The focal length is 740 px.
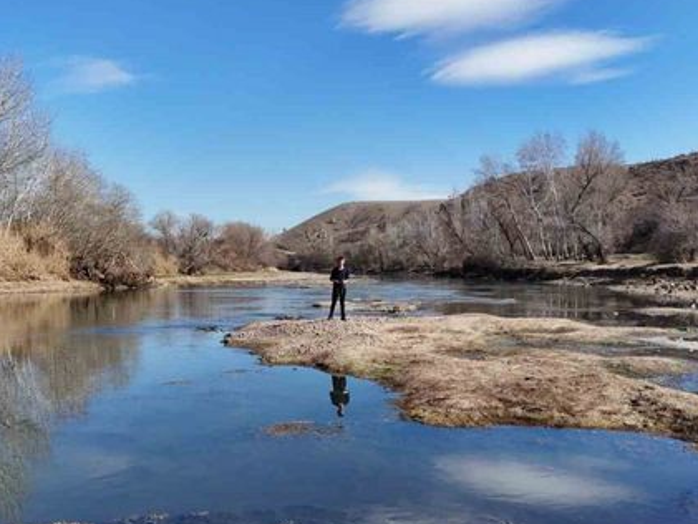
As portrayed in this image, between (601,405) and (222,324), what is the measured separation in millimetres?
21812

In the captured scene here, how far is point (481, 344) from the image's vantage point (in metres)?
23.5

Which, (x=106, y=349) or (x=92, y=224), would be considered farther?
(x=92, y=224)

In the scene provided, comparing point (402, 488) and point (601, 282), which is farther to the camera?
point (601, 282)

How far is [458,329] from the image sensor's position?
26765mm

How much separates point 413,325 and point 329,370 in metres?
8.87

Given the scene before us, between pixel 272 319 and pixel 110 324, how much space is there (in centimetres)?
719

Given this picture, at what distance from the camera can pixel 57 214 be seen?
219 ft

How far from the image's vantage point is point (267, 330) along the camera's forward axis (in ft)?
86.8

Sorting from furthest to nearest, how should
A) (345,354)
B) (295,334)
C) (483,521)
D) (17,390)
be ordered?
(295,334), (345,354), (17,390), (483,521)

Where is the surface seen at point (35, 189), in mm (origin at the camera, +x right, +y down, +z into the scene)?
(-26618, -6116, 64087)

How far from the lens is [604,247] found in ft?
252

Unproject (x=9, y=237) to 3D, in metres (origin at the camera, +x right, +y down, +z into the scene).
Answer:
(-26.49, -1.86, 58.80)

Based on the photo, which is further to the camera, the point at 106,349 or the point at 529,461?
the point at 106,349

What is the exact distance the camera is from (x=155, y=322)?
34140mm

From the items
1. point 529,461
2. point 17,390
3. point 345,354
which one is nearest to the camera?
point 529,461

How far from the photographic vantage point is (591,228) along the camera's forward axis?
7755 cm

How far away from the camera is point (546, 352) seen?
20.8m

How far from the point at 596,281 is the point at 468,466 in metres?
59.1

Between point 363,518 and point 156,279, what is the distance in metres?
72.3

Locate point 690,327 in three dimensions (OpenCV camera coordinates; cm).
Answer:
(1322, 254, 2845)

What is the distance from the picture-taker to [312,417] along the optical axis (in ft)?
45.7

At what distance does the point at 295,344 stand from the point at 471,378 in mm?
7454
